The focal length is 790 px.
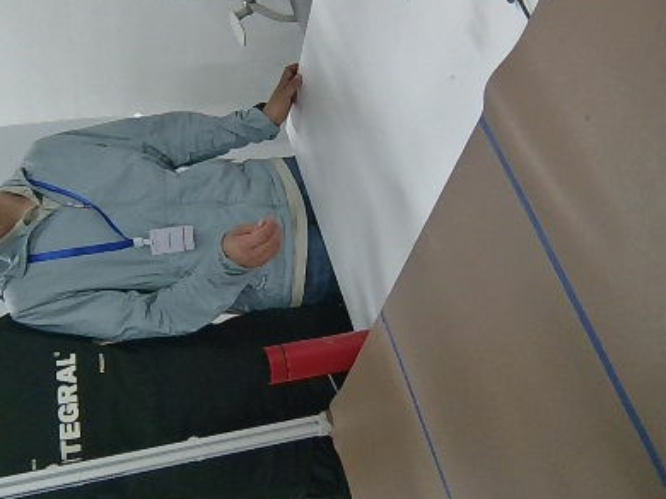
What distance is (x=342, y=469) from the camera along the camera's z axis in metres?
1.539

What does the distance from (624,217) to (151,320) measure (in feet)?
3.385

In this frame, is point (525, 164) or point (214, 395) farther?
point (214, 395)

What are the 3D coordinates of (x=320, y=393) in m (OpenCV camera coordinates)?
(-0.025, 0.284, 1.543)

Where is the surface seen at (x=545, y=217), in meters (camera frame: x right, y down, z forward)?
(0.190, -0.028, 0.725)

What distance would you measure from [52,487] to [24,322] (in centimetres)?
33.0

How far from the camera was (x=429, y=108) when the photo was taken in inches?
44.62

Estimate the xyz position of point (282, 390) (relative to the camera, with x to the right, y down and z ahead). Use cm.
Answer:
(-9.8, 27.4, 152.2)

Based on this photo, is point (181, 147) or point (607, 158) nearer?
point (607, 158)

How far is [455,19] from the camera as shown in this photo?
1036mm

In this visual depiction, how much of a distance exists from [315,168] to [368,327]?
0.370m

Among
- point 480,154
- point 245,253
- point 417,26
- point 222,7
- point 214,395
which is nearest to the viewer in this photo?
point 480,154

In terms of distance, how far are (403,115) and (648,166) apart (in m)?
0.644

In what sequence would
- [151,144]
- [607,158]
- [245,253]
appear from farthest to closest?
[151,144] → [245,253] → [607,158]

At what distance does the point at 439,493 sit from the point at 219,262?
65.5 cm

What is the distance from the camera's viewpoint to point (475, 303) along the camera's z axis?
0.869m

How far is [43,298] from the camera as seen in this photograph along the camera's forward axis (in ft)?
4.735

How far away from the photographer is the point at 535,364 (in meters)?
0.772

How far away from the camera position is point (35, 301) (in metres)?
1.440

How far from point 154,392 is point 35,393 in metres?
0.213

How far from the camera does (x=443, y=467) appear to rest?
1.002 meters

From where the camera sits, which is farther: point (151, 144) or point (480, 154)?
point (151, 144)

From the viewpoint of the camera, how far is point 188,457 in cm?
133.0
